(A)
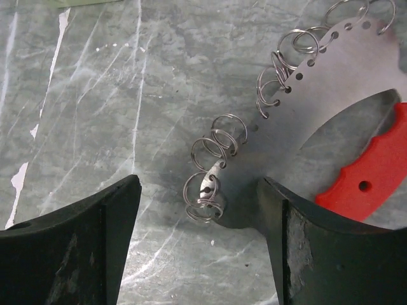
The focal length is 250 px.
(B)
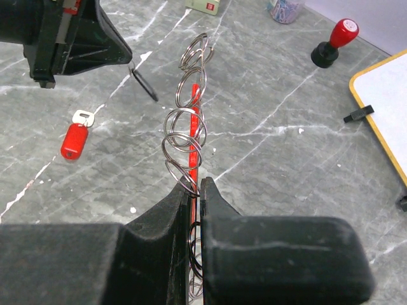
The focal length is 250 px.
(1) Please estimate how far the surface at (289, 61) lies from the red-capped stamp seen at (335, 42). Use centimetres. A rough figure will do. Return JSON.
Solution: {"estimate_cm": 7}
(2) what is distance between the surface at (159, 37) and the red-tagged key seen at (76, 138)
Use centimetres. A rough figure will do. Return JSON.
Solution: {"estimate_cm": 20}
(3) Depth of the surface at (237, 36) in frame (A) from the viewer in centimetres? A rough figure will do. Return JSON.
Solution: {"estimate_cm": 16}
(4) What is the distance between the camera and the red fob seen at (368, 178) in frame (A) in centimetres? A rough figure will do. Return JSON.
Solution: {"estimate_cm": 15}
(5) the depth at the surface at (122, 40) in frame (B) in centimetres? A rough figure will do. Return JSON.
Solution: {"estimate_cm": 25}
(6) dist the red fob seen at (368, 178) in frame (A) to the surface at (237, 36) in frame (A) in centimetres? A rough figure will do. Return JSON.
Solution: {"estimate_cm": 12}
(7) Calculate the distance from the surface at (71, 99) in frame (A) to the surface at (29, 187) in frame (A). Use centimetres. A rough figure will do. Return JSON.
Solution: {"estimate_cm": 7}
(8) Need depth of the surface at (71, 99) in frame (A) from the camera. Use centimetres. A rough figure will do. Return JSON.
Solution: {"estimate_cm": 18}
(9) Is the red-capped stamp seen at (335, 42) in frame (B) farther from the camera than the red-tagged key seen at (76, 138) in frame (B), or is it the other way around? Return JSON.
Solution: {"estimate": "red-capped stamp"}
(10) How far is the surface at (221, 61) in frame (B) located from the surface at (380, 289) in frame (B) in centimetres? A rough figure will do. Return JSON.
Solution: {"estimate_cm": 39}
